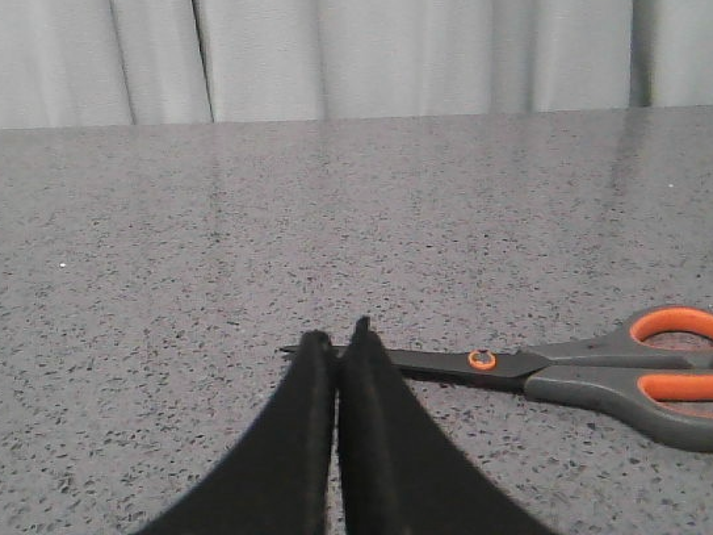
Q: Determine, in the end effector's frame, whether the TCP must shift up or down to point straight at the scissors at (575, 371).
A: Down.
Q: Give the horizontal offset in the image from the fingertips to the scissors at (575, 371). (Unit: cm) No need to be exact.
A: Right: 9 cm.
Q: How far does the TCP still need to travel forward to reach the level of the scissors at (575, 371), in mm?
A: 105 mm.
